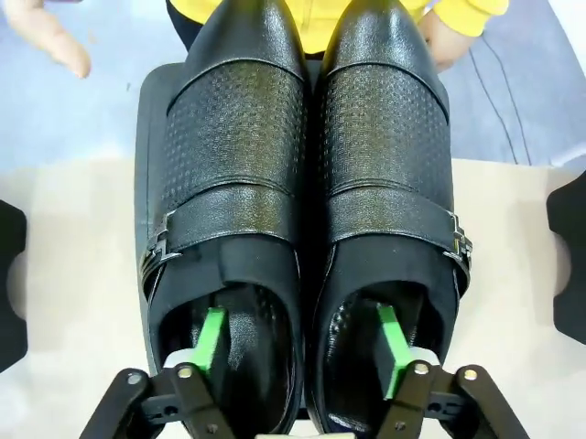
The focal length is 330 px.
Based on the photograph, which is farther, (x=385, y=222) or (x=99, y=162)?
(x=99, y=162)

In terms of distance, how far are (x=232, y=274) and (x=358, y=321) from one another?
1.96 inches

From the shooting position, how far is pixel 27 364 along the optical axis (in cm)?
27.2

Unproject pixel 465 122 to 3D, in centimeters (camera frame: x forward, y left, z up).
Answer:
(121.1, -71.3, 43.1)

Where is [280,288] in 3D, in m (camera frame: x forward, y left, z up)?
(0.105, 0.004, -0.020)

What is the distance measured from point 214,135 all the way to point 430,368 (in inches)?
4.30

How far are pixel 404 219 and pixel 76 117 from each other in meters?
1.62

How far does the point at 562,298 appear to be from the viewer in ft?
0.92

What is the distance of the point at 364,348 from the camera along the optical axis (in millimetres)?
116

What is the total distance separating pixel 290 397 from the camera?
11.7 cm

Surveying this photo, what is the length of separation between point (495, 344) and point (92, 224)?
43.3 centimetres

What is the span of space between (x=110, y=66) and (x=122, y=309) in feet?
4.85

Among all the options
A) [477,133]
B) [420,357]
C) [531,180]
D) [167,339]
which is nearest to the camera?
[420,357]

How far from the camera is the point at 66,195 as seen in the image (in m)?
0.30

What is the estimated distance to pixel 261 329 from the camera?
0.372ft

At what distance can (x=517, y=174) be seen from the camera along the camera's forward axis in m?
0.31

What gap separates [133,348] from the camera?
0.921 ft

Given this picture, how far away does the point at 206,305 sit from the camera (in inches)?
4.65

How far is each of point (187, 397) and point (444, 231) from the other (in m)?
0.10

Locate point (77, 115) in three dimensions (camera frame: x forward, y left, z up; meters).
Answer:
(1.248, 0.995, 0.507)

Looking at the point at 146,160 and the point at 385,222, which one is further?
the point at 146,160

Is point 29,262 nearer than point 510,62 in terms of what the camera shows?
Yes

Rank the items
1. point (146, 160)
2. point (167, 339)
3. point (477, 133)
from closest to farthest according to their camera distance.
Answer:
1. point (167, 339)
2. point (146, 160)
3. point (477, 133)
